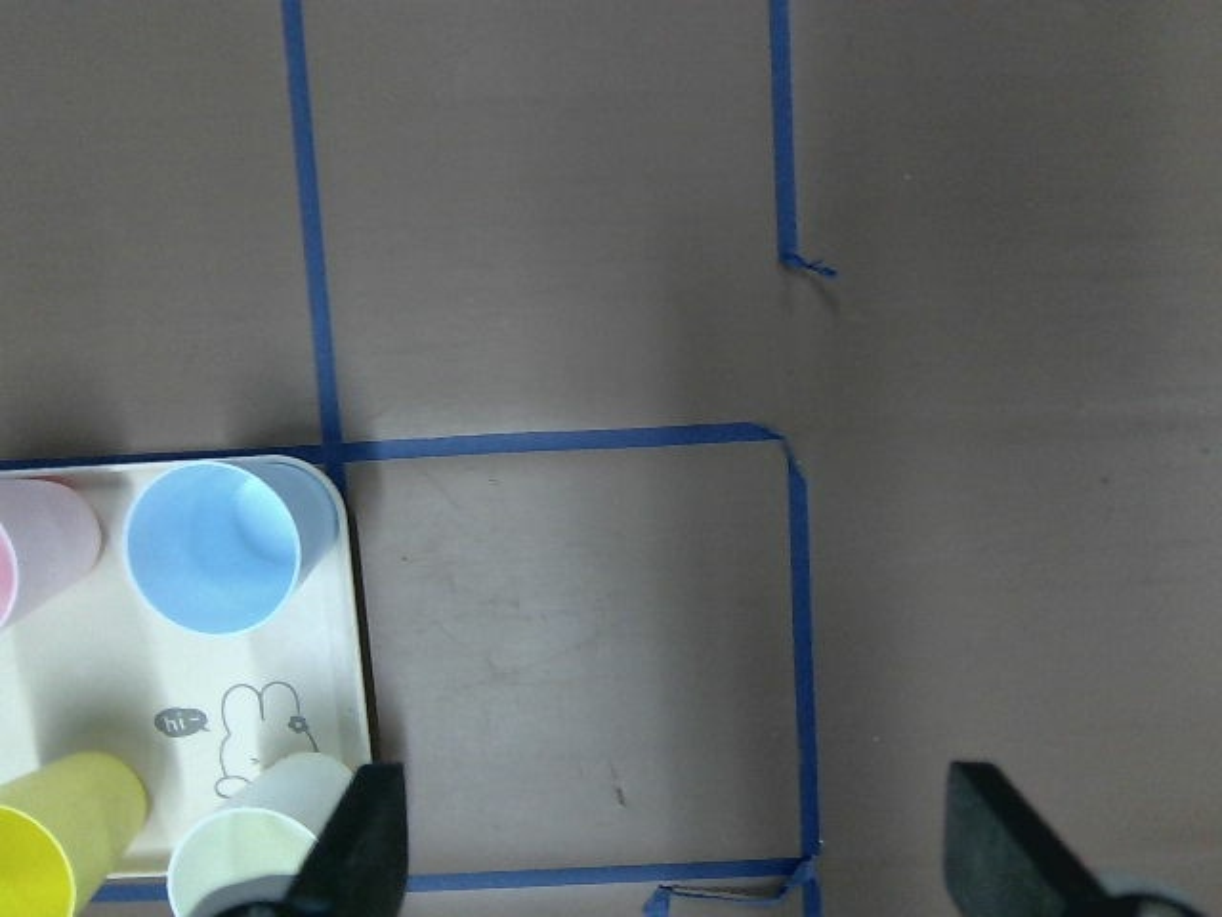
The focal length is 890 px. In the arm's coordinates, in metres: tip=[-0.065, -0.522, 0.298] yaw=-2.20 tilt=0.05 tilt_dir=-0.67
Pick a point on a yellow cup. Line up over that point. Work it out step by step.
Yellow cup: at (73, 812)
Spot straight below the gripper: (643, 536)
Gap right in the image: about -0.271 m
Gap up in the image: about -0.118 m
Image right, in the arm's axes = (cos(yaw), sin(yaw)) = (cos(-2.20), sin(-2.20)) = (-0.589, -0.808)
Image up, in the arm's axes = (-sin(yaw), cos(yaw)) = (0.808, -0.589)
Move = gap right * image right + gap up * image up = -0.271 * (-0.589, -0.808) + (-0.118) * (0.808, -0.589) = (0.064, 0.288) m
New position = tip + move = (-0.065, -0.522) + (0.064, 0.288) = (-0.001, -0.234) m
Length of the move = sqrt(0.064^2 + 0.288^2) = 0.295 m
Already lined up (within 0.02 m)? 0.295 >= 0.02, so no
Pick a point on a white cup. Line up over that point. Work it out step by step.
White cup: at (239, 854)
Spot straight below the gripper: (643, 536)
Gap right in the image: about -0.209 m
Gap up in the image: about -0.156 m
Image right, in the arm's axes = (cos(yaw), sin(yaw)) = (cos(-2.20), sin(-2.20)) = (-0.589, -0.808)
Image up, in the arm's axes = (-sin(yaw), cos(yaw)) = (0.808, -0.589)
Move = gap right * image right + gap up * image up = -0.209 * (-0.589, -0.808) + (-0.156) * (0.808, -0.589) = (-0.003, 0.261) m
New position = tip + move = (-0.065, -0.522) + (-0.003, 0.261) = (-0.068, -0.261) m
Length of the move = sqrt((-0.003)^2 + 0.261^2) = 0.261 m
Already lined up (within 0.02 m)? 0.261 >= 0.02, so no
